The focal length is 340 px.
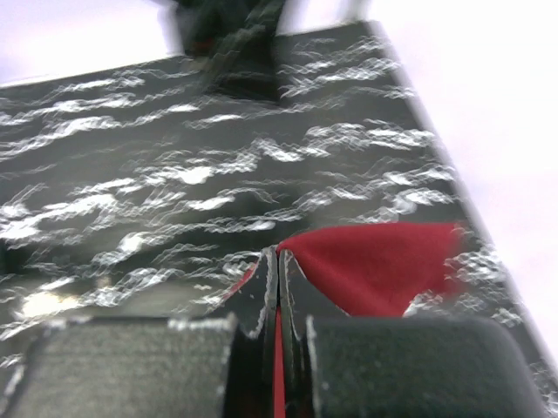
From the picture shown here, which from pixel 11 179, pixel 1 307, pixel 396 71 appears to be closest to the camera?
pixel 1 307

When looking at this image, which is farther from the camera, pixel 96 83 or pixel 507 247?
pixel 96 83

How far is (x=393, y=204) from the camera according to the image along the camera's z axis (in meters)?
0.552

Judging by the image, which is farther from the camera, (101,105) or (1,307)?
(101,105)

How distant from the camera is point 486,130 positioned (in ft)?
1.573

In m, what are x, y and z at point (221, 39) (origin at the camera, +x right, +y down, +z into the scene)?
(-0.038, -0.110, 0.215)

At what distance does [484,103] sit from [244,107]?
0.365m

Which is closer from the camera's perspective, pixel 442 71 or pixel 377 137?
pixel 442 71

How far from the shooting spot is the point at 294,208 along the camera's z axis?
0.533 m

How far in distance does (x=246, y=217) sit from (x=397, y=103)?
1.147 ft

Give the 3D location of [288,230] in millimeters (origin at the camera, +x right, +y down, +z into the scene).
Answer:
(9, 27, 520)

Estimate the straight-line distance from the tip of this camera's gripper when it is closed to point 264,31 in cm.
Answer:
14.5

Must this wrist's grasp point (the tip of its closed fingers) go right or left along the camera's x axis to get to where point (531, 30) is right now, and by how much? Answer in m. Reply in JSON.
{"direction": "right", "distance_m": 0.283}

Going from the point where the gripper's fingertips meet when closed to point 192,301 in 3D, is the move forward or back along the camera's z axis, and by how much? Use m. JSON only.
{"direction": "forward", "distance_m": 0.323}

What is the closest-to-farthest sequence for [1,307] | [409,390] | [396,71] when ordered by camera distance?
[409,390]
[1,307]
[396,71]

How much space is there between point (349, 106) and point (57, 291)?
0.538m

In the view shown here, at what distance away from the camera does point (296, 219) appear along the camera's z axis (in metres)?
0.527

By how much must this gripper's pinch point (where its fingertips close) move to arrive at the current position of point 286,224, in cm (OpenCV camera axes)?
(0.8, -0.2, 37.4)

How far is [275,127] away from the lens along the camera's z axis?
57.7 centimetres

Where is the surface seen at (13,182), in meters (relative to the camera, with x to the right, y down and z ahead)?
(-0.401, -0.045, 0.503)

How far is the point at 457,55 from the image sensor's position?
1.608 ft

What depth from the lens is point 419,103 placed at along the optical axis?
60.4cm

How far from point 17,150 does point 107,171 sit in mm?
142

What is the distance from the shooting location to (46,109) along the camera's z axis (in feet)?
1.794

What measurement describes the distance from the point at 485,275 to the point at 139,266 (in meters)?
0.520

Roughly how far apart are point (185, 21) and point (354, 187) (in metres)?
0.392

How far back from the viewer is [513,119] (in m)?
0.434
